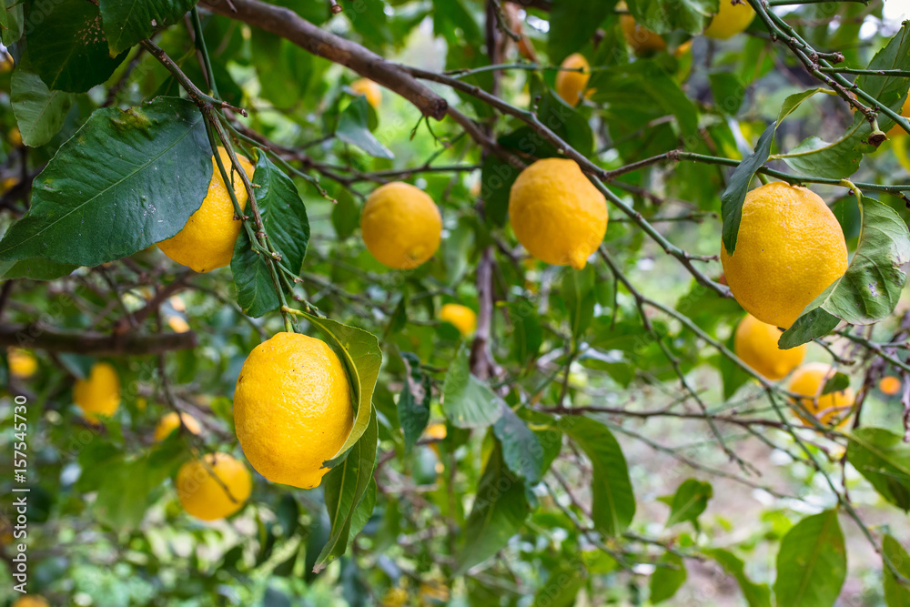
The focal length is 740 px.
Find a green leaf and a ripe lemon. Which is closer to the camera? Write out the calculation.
Green leaf: pixel (280, 236), depth: about 44.8 cm
Ripe lemon: pixel (292, 408), depth: about 39.0 cm
Compare the depths: 39.0 < 44.8
Closer: ripe lemon
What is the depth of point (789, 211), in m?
0.432
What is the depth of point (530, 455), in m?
0.584
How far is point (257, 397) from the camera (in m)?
0.396
